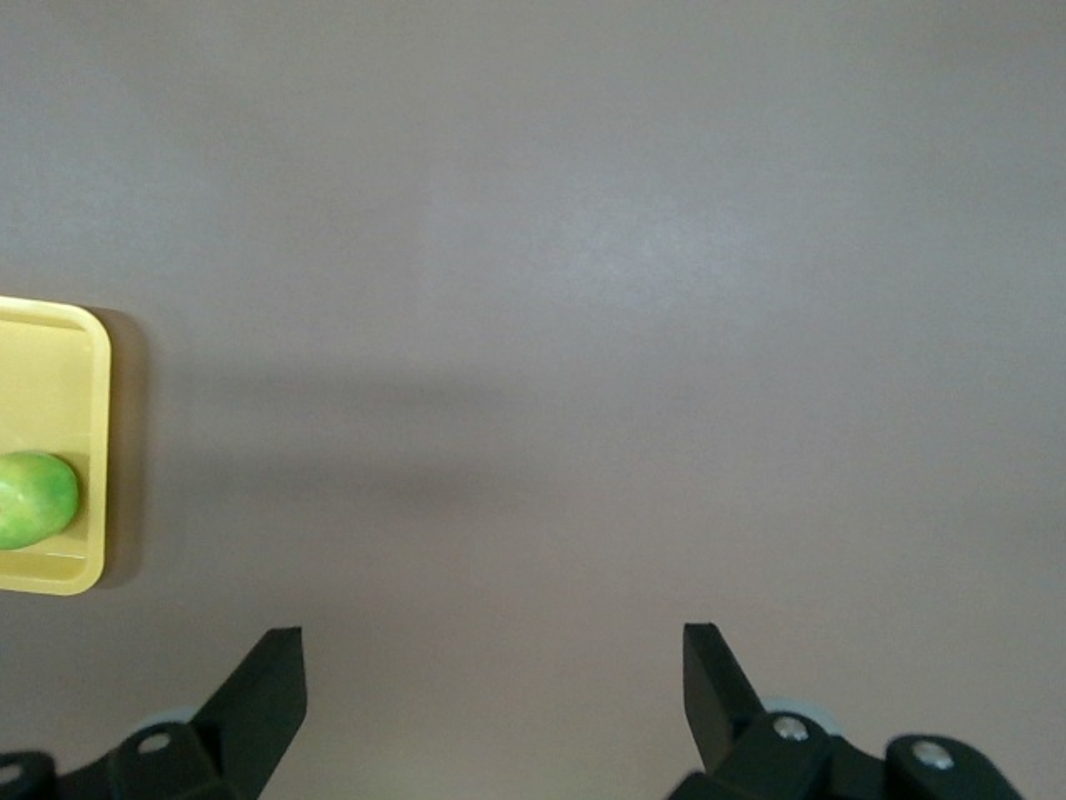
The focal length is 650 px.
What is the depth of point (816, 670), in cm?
63.3
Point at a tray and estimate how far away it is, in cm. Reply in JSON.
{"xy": [92, 565], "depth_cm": 57.5}
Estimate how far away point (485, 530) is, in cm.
60.7
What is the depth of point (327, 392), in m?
0.586
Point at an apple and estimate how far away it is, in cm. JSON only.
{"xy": [34, 502], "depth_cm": 52.8}
